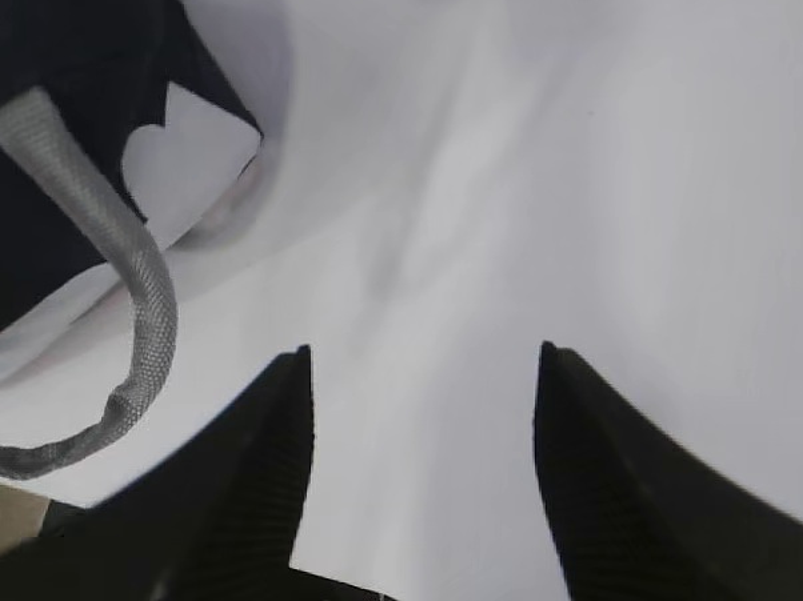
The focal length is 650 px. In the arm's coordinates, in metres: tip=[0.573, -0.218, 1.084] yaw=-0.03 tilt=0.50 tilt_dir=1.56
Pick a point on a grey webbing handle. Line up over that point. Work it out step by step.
Grey webbing handle: at (36, 140)
Going straight down, the gripper lands at: (421, 331)
Error right in the picture ≈ -0.129 m
Error up in the picture ≈ 0.074 m
Picture right, in the arm's axes = (cos(yaw), sin(yaw)) = (cos(-0.03), sin(-0.03)) = (1.000, -0.030)
Picture up, in the arm's axes = (-sin(yaw), cos(yaw)) = (0.030, 1.000)
Move = error right × picture right + error up × picture up = -0.129 × (1.000, -0.030) + 0.074 × (0.030, 1.000) = (-0.127, 0.078) m
Target = tip + move = (0.573, -0.218) + (-0.127, 0.078) = (0.446, -0.140) m
Distance to move = √((-0.127)² + 0.078²) = 0.149 m
Lined up already (within 0.02 m)? 0.149 ≥ 0.02, so no
